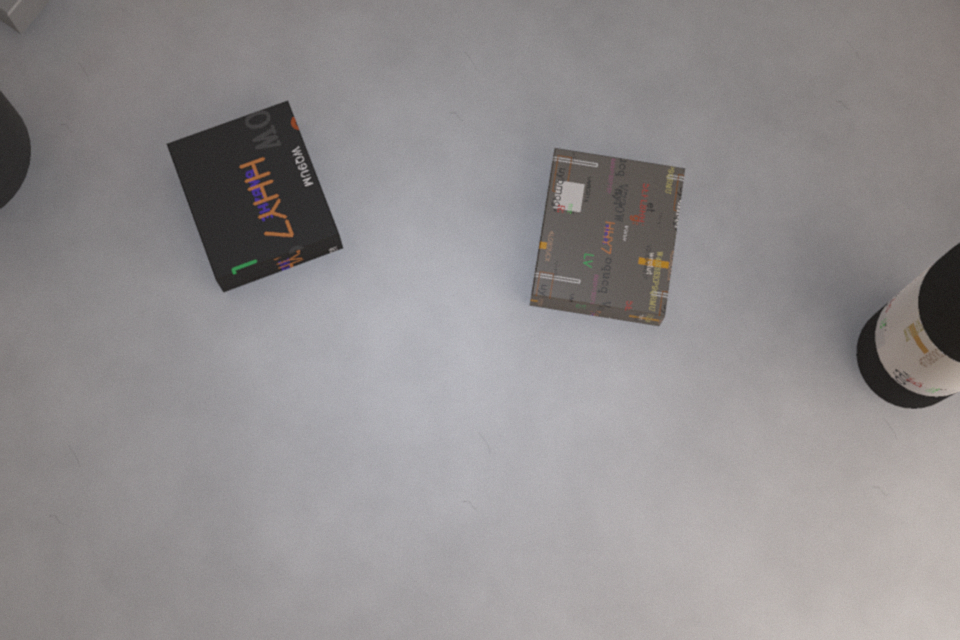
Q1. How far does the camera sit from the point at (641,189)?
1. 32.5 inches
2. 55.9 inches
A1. 1

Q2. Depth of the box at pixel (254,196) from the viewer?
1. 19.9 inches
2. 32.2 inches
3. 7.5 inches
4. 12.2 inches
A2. 2

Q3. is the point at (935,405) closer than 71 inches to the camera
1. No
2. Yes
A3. 2

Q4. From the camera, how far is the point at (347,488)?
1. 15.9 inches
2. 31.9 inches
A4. 2

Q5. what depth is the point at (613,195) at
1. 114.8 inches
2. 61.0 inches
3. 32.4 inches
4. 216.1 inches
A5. 3

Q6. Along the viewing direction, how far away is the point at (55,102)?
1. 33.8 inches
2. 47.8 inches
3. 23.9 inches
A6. 1

